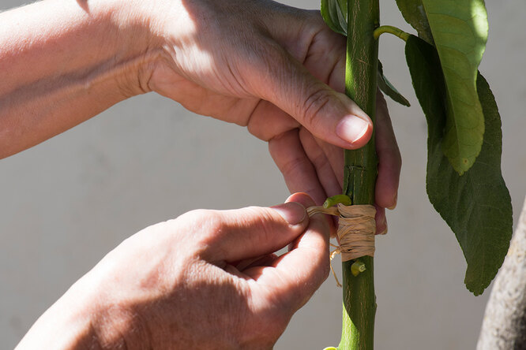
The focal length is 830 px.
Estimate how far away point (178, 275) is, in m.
0.362
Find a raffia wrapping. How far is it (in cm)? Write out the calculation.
Location: (352, 229)
Endpoints: (336, 206), (370, 255)
Size in the image = sqrt((370 - 336)**2 + (255 - 206)**2) = 60 px
Actual size ~ 2.9 cm
Distance from the camera = focal length * actual size / size in the image = 830 * 2.9 / 60 = 40.1 cm
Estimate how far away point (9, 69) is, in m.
0.564
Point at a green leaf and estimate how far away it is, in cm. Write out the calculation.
Location: (477, 184)
Endpoints: (422, 40), (494, 277)
Size in the image = sqrt((494 - 422)**2 + (277 - 40)**2) = 248 px
Actual size ~ 11.8 cm
Distance from the camera = focal length * actual size / size in the image = 830 * 11.8 / 248 = 39.5 cm
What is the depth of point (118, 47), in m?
0.560
